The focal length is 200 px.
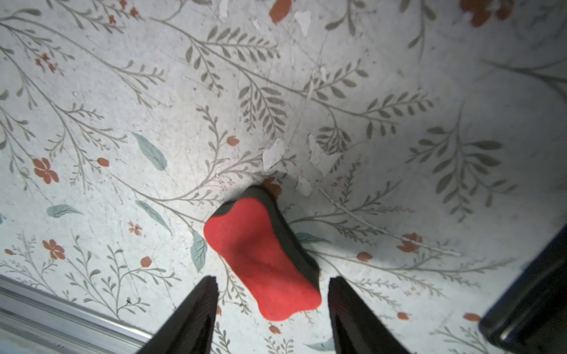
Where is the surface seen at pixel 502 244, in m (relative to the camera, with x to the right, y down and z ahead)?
(0.118, 0.035, 0.103)

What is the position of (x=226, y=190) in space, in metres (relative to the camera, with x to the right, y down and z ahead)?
(-0.028, 0.009, 0.117)

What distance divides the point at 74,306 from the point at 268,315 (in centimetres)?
18.8

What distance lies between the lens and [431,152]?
0.095 m

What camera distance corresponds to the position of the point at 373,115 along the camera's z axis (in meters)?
0.094

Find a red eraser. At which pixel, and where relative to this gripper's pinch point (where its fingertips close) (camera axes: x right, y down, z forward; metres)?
[260,257], offset (-0.008, -0.010, 0.007)

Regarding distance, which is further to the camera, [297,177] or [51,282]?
[51,282]

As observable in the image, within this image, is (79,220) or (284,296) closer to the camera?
(284,296)

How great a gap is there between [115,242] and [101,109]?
3.48 inches

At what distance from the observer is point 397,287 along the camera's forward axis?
0.120m

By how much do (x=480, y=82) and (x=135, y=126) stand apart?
17.2 centimetres

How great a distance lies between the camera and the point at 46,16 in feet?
0.346

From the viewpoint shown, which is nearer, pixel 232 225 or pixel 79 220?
pixel 232 225

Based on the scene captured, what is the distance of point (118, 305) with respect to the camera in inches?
6.53

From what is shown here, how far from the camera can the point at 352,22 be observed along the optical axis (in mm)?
86

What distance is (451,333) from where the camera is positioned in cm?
12.3

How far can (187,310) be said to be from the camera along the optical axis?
0.071 metres

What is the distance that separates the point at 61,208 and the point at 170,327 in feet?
0.481

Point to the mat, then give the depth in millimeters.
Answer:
(122, 92), 111 millimeters
